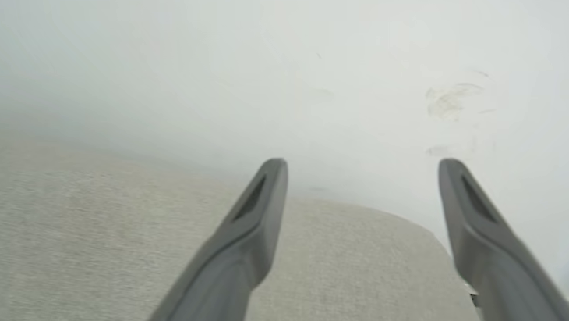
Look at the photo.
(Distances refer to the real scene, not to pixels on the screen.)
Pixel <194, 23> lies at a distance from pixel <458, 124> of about 16.2 inches.
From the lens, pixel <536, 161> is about 23.2 inches away.
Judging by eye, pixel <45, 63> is 23.1 inches from the camera.
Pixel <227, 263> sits 3.1 inches from the camera.
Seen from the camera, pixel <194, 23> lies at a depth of 20.8 inches.
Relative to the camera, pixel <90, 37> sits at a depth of 21.9 inches.
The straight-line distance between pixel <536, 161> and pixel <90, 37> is 27.8 inches.
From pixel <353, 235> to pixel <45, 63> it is 19.2 inches.
